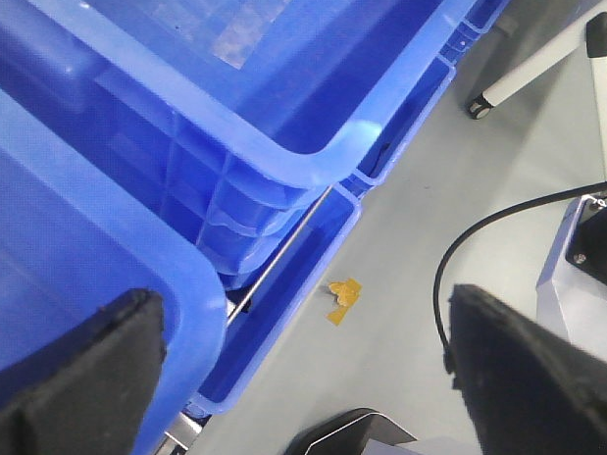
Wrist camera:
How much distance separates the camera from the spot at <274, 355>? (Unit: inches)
41.0 in
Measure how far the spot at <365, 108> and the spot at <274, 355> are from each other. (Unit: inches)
35.2 in
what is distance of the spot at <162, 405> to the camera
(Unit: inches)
6.0 in
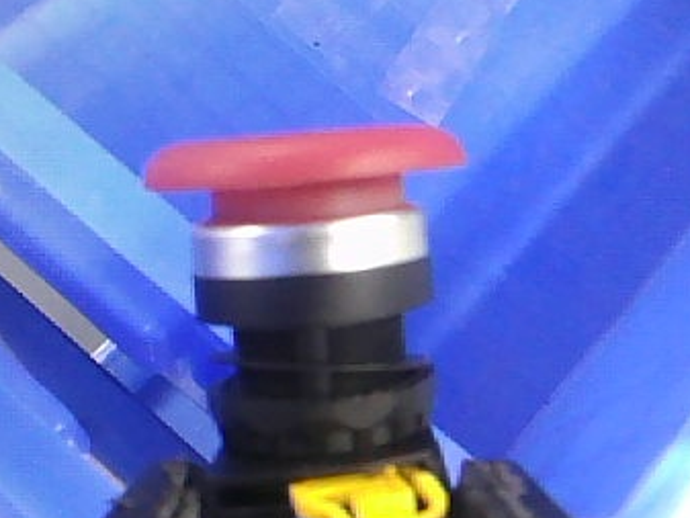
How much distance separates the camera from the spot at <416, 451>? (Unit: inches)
4.1 in
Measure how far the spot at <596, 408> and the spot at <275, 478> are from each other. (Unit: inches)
8.5 in
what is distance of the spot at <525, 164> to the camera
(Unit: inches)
16.7 in
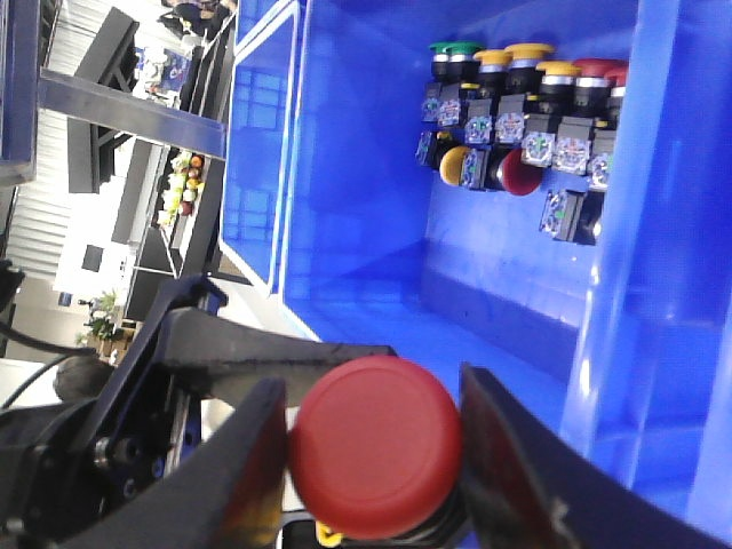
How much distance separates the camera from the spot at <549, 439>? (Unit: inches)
3.4 in
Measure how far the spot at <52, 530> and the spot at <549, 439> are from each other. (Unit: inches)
5.5 in
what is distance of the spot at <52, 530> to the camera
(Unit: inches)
6.1 in
